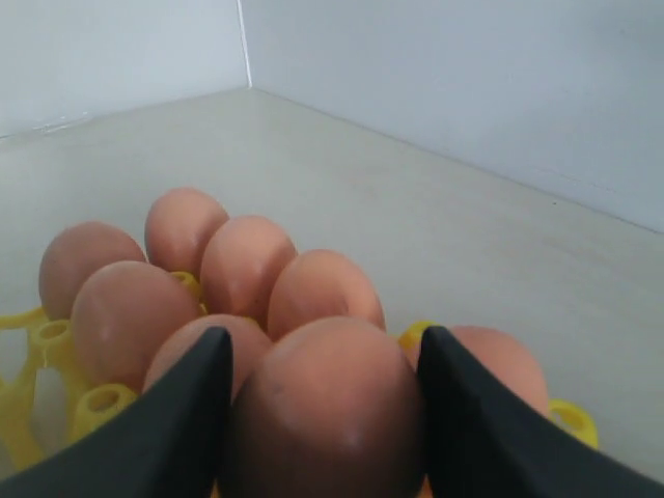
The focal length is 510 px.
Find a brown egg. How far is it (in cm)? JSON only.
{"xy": [328, 417], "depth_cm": 9.2}
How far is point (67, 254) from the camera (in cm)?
21.1
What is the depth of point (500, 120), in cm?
39.1
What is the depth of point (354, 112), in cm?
55.3
